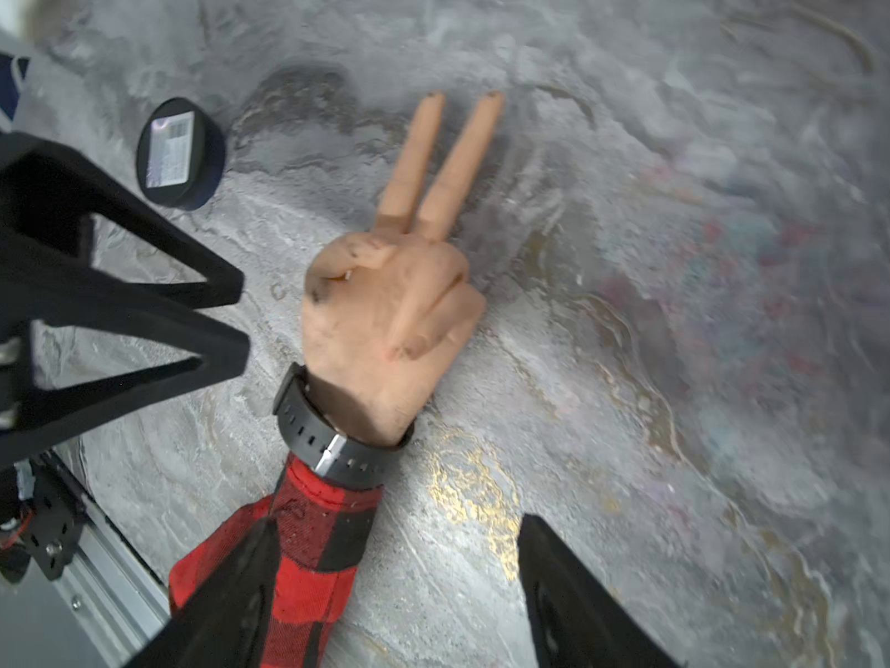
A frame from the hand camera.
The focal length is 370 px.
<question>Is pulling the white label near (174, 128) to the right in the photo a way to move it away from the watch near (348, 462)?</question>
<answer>No.</answer>
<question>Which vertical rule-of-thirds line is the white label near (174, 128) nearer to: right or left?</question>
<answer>Left.</answer>
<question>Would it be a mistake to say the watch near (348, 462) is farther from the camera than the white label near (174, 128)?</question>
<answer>Yes.</answer>
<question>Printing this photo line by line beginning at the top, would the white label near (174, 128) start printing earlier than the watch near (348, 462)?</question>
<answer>Yes.</answer>
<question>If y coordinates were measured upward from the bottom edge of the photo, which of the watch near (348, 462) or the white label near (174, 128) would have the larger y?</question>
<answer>The white label.</answer>
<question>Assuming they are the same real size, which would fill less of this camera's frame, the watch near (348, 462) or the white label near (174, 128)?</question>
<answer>The white label.</answer>
